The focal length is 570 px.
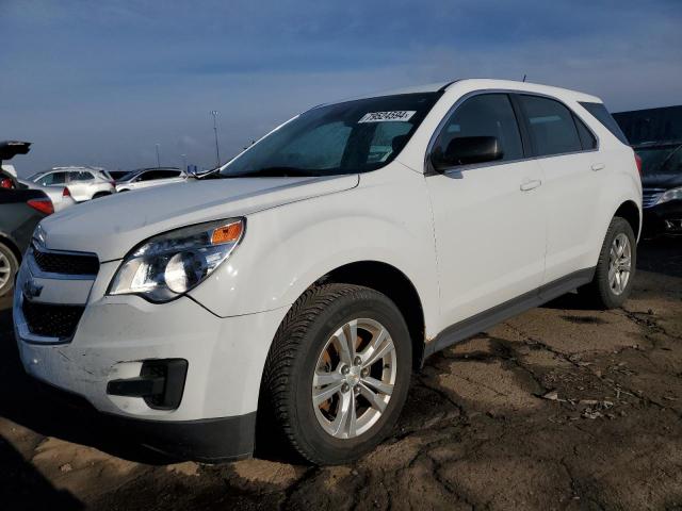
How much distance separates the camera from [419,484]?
226 centimetres

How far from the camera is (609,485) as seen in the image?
219 centimetres

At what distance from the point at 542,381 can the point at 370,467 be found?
1.32m

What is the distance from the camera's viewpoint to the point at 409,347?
2609 mm

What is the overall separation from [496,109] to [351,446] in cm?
219

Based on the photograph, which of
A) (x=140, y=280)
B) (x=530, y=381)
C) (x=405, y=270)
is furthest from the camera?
(x=530, y=381)

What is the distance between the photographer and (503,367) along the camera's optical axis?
345 cm

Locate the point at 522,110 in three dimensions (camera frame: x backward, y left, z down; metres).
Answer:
(-3.61, -1.16, -0.93)

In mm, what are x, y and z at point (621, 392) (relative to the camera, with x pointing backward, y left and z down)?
(-3031, -1504, 734)

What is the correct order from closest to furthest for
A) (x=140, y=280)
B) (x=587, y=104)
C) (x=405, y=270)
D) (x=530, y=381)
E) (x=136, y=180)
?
(x=140, y=280) < (x=405, y=270) < (x=530, y=381) < (x=587, y=104) < (x=136, y=180)

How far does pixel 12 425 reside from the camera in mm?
2951

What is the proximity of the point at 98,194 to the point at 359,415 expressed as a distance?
2060 cm

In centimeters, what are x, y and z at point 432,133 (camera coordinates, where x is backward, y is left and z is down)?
(-289, -47, -62)

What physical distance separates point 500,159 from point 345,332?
1444 millimetres

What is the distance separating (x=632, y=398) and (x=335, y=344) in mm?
1703

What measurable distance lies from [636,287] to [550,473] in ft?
11.8

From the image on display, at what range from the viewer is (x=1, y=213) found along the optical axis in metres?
5.94

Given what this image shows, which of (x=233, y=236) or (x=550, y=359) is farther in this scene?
(x=550, y=359)

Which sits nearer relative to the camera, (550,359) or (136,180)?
(550,359)

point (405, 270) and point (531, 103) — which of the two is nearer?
point (405, 270)

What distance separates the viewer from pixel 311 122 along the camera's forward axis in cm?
358

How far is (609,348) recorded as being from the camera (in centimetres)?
369

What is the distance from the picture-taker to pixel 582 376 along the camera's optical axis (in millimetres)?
3260
